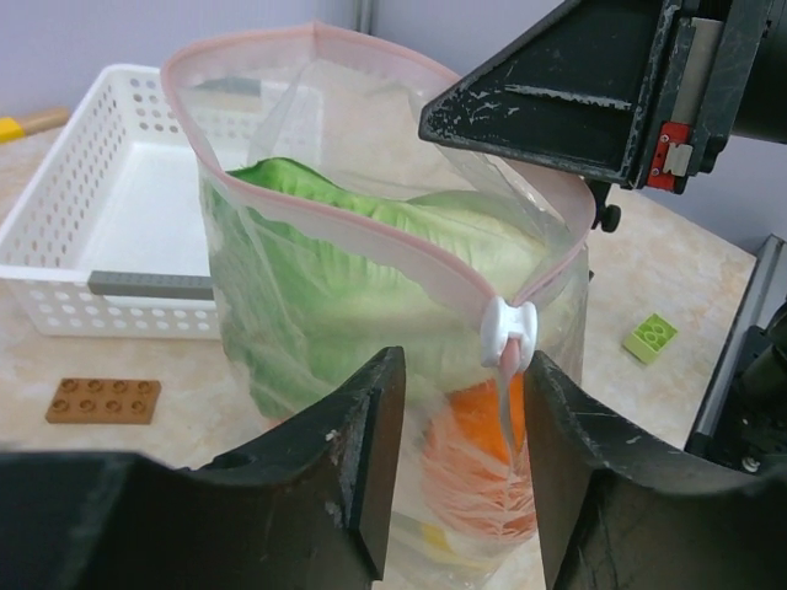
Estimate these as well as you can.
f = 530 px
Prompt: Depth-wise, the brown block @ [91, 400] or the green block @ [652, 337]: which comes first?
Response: the brown block

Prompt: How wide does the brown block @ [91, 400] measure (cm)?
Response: roughly 3.2 cm

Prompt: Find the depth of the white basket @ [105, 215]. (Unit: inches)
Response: roughly 19.5 in

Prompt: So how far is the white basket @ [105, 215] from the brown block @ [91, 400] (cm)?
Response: roughly 21.2 cm

